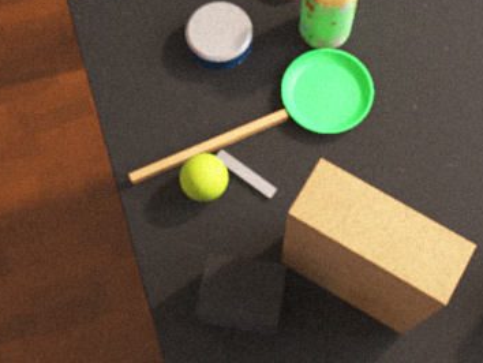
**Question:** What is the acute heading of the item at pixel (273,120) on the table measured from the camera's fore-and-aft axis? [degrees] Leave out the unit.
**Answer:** 70

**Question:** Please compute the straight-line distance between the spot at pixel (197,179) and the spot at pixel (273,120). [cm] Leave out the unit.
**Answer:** 13.2

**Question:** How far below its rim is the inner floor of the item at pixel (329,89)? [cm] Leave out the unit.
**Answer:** 1.3

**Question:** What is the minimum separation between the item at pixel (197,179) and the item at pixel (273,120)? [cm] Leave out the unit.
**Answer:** 1.0

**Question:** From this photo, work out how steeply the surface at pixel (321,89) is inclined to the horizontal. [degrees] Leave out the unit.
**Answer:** 0

